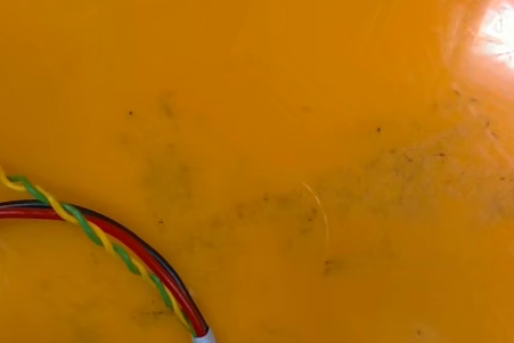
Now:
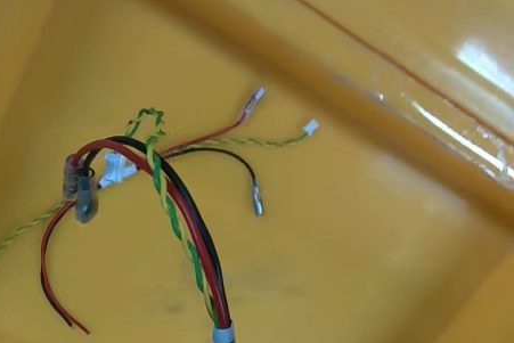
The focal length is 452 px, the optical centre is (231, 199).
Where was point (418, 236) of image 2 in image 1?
out of view
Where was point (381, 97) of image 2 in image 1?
out of view
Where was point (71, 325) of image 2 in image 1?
out of view
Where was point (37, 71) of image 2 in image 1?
out of view
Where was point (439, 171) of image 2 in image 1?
out of view
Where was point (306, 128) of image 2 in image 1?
out of view
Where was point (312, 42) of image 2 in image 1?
out of view
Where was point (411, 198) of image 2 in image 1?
out of view
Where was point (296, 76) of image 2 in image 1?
out of view
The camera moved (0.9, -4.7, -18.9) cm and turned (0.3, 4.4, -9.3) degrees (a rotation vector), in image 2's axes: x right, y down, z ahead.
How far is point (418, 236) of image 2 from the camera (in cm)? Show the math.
In image 1: out of view, so can't triangulate
Estimated depth ≈ 27.6 cm
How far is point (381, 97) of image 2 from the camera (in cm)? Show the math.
In image 1: out of view, so can't triangulate
Estimated depth ≈ 18.9 cm
